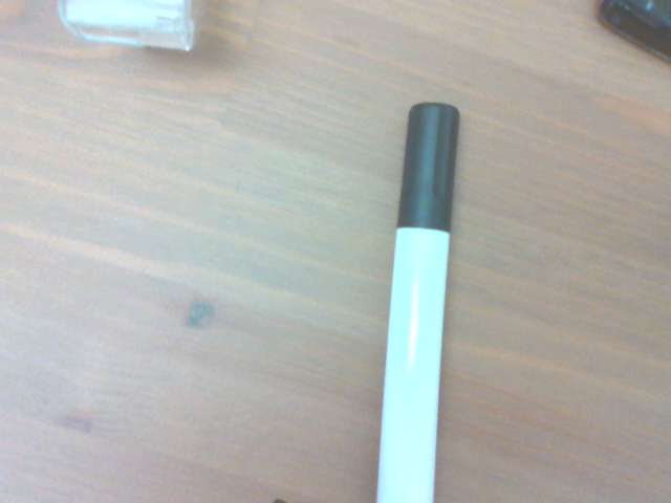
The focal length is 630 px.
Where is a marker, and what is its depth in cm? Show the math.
Location: (406, 479)
Edges: (391, 302), (444, 305)
Apparent span = sqrt((444 - 391)^2 + (305 - 302)^2) = 53 px
True span ≈ 1.5 cm
Distance from the camera = focal length * true span / apparent span = 630 * 1.5 / 53 = 17.8 cm
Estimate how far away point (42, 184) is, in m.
0.186
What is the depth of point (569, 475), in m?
0.196
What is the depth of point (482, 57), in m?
0.198
